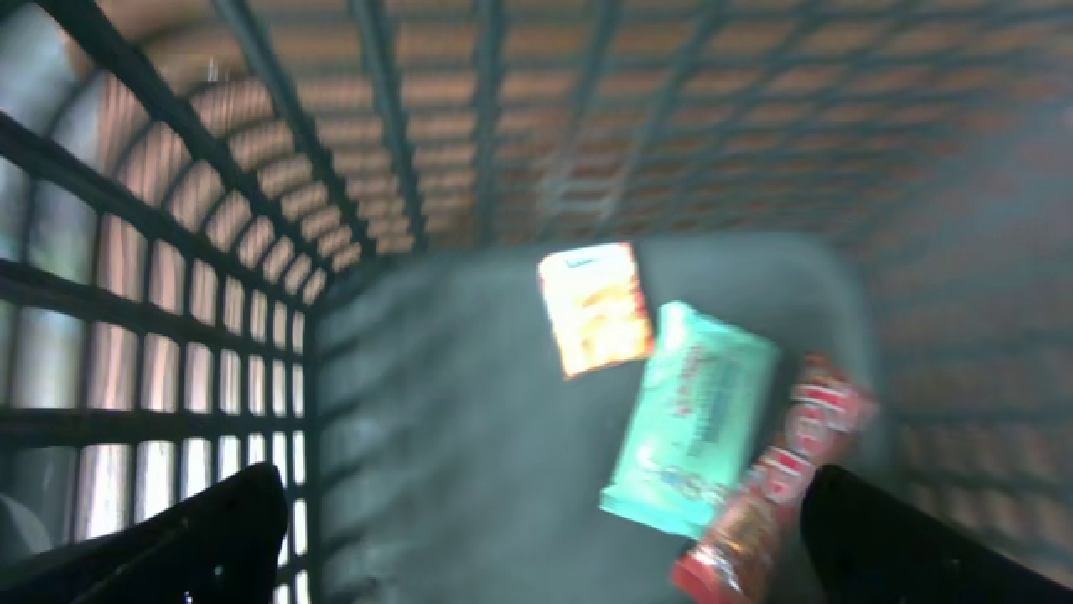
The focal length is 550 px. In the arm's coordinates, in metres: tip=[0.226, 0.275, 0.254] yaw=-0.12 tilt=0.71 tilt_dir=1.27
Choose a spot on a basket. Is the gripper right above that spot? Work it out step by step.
Basket: at (435, 462)
Spot straight below the gripper: (477, 452)
Offset right in the image: about -0.025 m
Offset up in the image: about -0.005 m
Image right, in the arm's axes = (cos(yaw), sin(yaw)) = (cos(-0.12), sin(-0.12)) = (0.993, -0.120)
Image up, in the arm's axes = (-sin(yaw), cos(yaw)) = (0.120, 0.993)
Move = offset right * image right + offset up * image up = -0.025 * (0.993, -0.120) + (-0.005) * (0.120, 0.993) = (-0.025, -0.002) m
Goal = tip + move = (0.226, 0.275) + (-0.025, -0.002) = (0.201, 0.273) m
Length of the move = sqrt((-0.025)^2 + (-0.002)^2) = 0.025 m
Lined up (within 0.02 m)? 0.025 >= 0.02, so no
